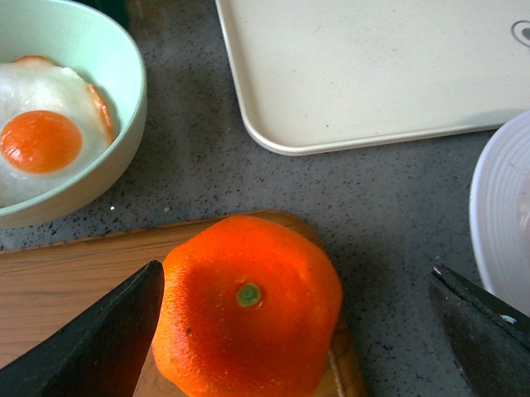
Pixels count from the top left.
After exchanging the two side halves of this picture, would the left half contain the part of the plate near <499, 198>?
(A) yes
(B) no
A
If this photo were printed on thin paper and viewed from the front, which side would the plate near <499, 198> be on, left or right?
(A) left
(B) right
B
